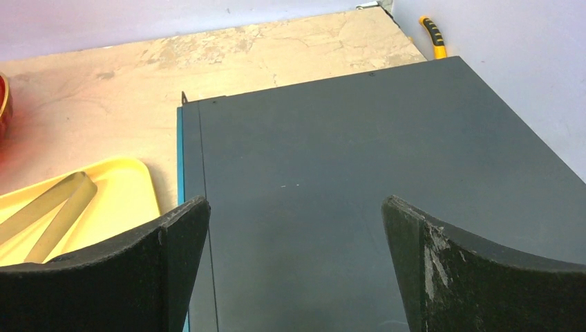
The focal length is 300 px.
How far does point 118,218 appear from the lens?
0.249 meters

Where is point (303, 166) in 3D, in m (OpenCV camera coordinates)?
(0.003, -0.004, 0.232)

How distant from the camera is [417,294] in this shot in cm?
9.9

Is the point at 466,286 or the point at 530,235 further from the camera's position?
the point at 530,235

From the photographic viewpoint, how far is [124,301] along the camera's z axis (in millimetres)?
71

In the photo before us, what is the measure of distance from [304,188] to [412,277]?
12.4cm

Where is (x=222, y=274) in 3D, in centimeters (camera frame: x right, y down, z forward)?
(-4.6, 6.3, 18.3)

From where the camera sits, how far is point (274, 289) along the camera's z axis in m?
0.178

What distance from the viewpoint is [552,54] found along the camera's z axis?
0.262 m

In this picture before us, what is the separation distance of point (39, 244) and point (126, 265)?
225 millimetres

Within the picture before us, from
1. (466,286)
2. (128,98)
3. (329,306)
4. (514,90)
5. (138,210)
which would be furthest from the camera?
(128,98)

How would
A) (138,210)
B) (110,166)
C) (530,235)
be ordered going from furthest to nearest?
1. (110,166)
2. (138,210)
3. (530,235)

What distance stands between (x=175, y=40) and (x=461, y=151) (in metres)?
0.391

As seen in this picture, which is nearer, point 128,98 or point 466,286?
point 466,286

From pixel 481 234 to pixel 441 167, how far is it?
0.057 metres

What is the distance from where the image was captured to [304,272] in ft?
0.602

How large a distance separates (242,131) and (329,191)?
92 millimetres

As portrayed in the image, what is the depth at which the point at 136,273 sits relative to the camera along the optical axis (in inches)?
3.02

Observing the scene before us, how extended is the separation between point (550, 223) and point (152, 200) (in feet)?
0.991

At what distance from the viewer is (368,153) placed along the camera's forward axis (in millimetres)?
238

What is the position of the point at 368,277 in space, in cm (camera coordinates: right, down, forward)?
(4.2, 6.4, 18.1)

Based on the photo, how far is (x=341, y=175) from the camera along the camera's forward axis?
0.744ft

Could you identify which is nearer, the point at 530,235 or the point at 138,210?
the point at 530,235
